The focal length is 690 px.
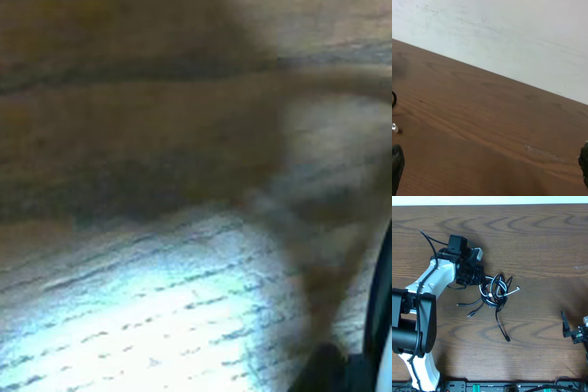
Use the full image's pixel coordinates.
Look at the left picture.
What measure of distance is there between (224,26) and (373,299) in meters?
0.052

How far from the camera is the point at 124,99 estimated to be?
0.367ft

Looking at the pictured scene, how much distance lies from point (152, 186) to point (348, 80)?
0.123ft

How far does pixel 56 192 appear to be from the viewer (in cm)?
11.4

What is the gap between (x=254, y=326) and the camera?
12.6cm

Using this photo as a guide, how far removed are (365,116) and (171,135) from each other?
34 millimetres

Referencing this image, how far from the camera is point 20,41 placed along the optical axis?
10.7 centimetres

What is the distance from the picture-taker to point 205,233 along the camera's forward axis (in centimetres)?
12.0

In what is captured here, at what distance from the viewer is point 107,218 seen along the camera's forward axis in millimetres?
116

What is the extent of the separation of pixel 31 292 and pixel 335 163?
0.173ft

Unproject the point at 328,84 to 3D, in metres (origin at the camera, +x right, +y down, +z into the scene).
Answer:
(0.023, -0.019, 0.118)

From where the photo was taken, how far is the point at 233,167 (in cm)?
11.8

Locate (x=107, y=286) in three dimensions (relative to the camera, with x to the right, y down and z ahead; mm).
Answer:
(-13, 14, 119)

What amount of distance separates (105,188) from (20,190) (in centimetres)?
1.2

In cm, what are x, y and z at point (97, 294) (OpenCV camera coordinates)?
(-1.5, 1.5, 11.9)

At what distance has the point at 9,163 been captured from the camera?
111mm

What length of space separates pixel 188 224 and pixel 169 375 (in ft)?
0.088

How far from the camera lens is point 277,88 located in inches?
4.57
